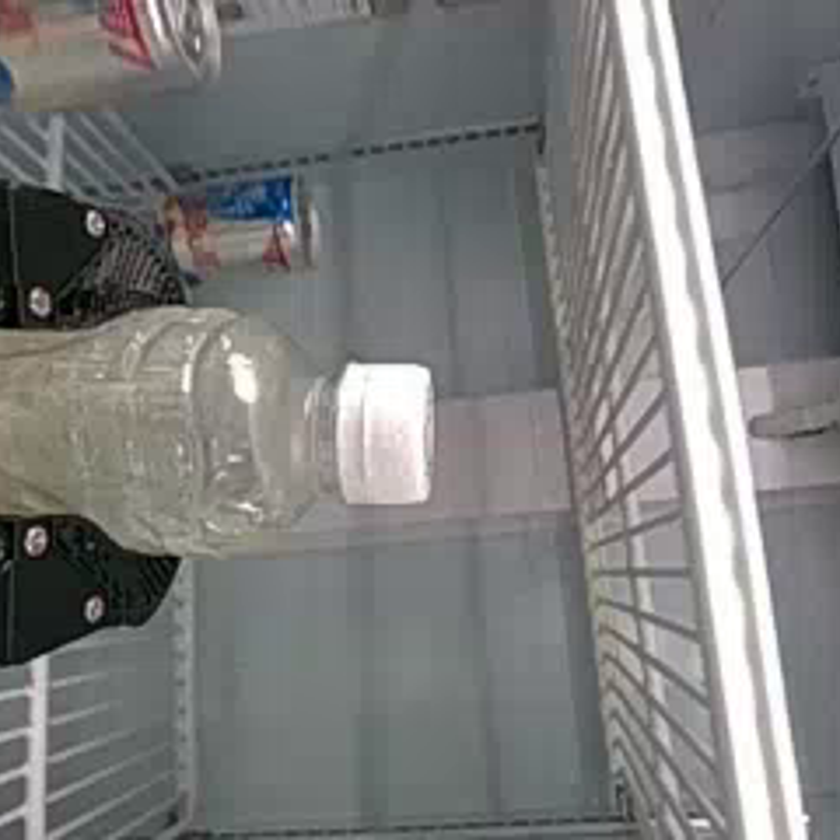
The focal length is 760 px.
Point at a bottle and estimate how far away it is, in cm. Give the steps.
Location: (155, 425)
Edges: (113, 320), (113, 537)
Apparent span = 537 - 320 = 217 px
Actual span ≈ 4.3 cm
Distance = focal length * actual span / apparent span = 760 * 4.3 / 217 = 15.1 cm
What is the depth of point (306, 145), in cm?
54.9
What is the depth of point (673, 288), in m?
0.184
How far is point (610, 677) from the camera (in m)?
0.476
